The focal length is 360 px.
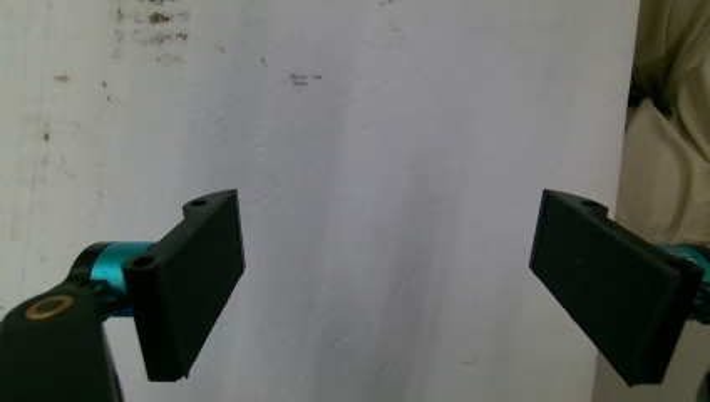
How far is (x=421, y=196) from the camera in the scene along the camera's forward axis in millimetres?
182

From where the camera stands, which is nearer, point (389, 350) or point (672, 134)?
point (389, 350)

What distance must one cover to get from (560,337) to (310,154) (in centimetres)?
15.4

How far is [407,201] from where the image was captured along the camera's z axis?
0.598 feet

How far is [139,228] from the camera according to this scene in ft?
0.621

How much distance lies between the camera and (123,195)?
190 mm

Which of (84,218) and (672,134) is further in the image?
(672,134)

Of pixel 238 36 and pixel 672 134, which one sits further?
pixel 672 134

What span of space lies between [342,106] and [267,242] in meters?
0.079

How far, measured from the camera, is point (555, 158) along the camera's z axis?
17.9 centimetres

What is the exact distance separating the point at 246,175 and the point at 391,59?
9.4 centimetres

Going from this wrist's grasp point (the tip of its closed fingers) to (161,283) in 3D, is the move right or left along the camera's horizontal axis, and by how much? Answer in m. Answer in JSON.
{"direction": "left", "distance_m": 0.044}

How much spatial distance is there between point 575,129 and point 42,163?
27.6cm

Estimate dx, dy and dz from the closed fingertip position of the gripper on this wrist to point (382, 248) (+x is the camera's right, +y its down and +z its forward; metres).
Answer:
(0.004, 0.016, 0.070)

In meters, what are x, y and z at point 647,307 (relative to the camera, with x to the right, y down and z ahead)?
(0.055, 0.020, 0.068)

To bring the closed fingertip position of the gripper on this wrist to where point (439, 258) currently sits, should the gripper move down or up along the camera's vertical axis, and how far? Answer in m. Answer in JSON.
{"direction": "down", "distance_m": 0.021}

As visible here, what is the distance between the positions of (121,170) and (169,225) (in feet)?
0.128

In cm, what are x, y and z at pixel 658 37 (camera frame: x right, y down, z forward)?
(26.2, -14.1, 31.2)

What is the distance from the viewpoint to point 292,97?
7.29 inches

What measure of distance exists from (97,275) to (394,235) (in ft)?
0.433

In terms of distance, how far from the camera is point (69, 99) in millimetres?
191

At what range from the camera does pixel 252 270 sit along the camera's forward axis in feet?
0.612

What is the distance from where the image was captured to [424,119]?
182 millimetres

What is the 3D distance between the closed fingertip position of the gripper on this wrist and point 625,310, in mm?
62

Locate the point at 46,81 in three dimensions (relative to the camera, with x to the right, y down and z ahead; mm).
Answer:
(-164, -64, 192)
